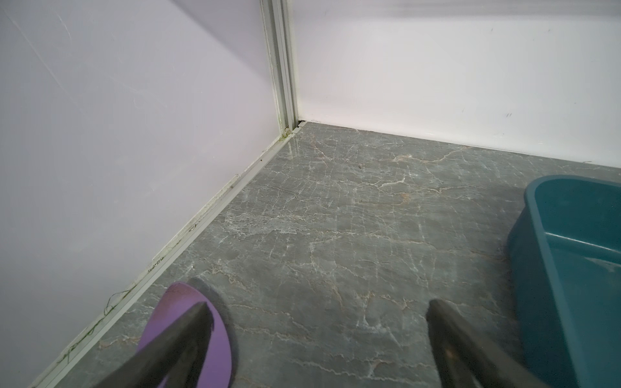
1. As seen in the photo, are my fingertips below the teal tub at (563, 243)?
yes
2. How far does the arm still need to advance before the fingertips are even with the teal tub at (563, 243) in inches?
around 4.2 inches
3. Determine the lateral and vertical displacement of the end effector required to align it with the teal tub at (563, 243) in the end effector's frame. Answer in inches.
9.8 inches right; 2.1 inches down
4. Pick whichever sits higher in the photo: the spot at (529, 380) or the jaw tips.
the jaw tips
